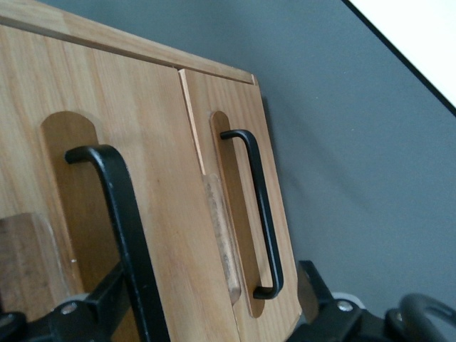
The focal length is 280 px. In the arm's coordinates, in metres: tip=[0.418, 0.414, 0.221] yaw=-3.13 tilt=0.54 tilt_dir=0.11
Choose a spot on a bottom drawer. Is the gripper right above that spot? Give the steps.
Bottom drawer: at (206, 107)
Where the gripper would land: (319, 182)
Gap right in the picture ≈ -0.074 m
Gap up in the picture ≈ 0.094 m
Picture right, in the arm's axes = (cos(yaw), sin(yaw)) = (cos(-3.13), sin(-3.13)) = (-1.000, -0.012)
Picture up, in the arm's axes = (-sin(yaw), cos(yaw)) = (0.012, -1.000)
Move = gap right × picture right + gap up × picture up = -0.074 × (-1.000, -0.012) + 0.094 × (0.012, -1.000) = (0.075, -0.093) m
Target = tip + move = (0.418, 0.414) + (0.075, -0.093) = (0.493, 0.321) m
Length of the move = √(0.075² + (-0.093)²) = 0.119 m
Lined up (within 0.02 m)? 0.119 ≥ 0.02, so no
